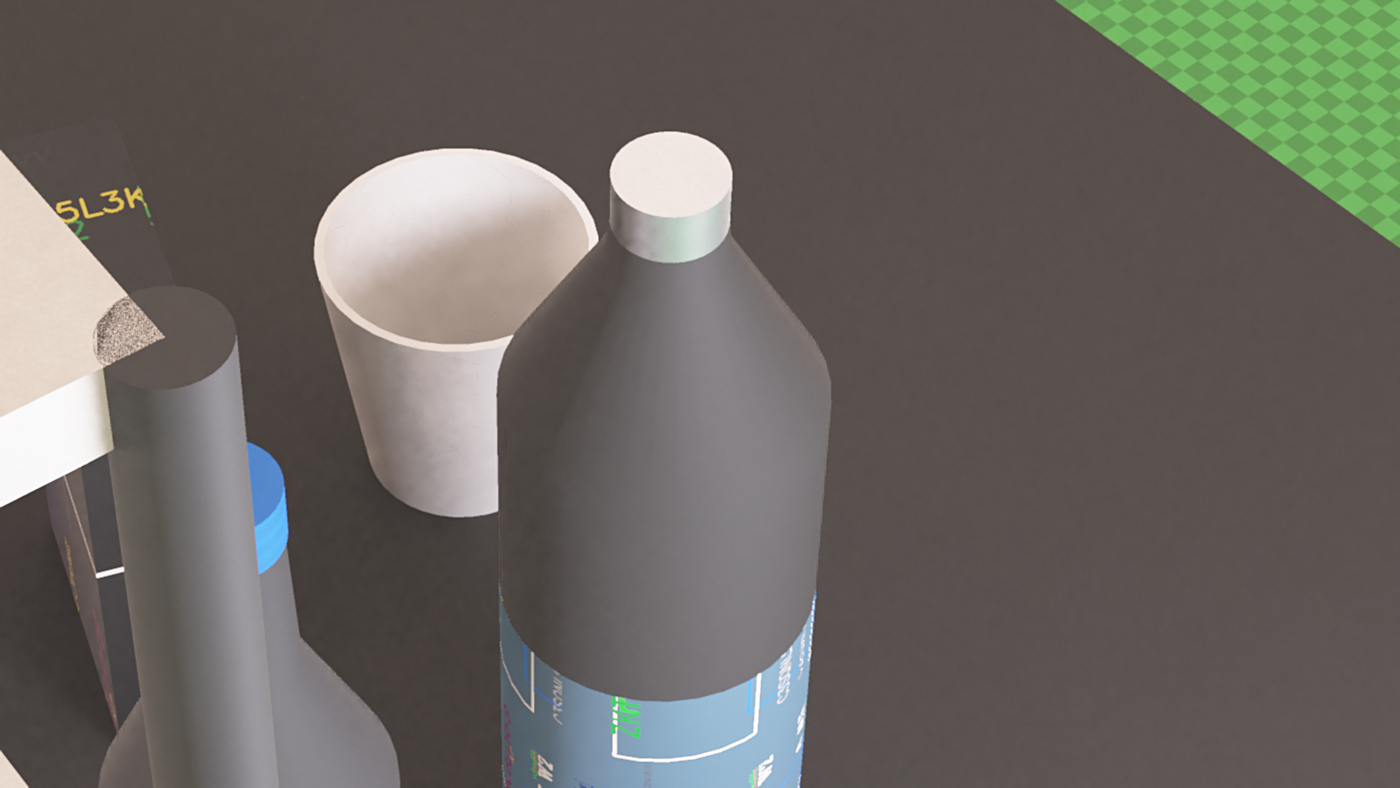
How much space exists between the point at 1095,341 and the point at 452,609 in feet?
0.836

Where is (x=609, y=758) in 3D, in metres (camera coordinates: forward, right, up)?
(1.013, -0.025, -0.101)

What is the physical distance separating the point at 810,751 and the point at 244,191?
0.319 metres

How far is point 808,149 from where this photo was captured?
135.9 centimetres

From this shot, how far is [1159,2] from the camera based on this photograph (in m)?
2.599

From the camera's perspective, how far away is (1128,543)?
1236 millimetres

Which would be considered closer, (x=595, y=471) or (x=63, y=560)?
(x=595, y=471)

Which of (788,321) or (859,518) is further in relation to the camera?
(859,518)

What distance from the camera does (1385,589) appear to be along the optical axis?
4.023 ft

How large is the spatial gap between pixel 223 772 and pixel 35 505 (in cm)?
69.5

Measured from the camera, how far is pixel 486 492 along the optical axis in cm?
122.5

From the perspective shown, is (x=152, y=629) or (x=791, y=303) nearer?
(x=152, y=629)

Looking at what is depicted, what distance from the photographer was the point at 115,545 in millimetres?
1096

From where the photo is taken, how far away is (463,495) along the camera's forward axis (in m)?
1.224

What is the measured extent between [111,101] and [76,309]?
881mm

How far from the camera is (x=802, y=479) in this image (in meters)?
0.953

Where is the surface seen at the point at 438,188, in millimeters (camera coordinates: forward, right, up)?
(1221, -87, 68)

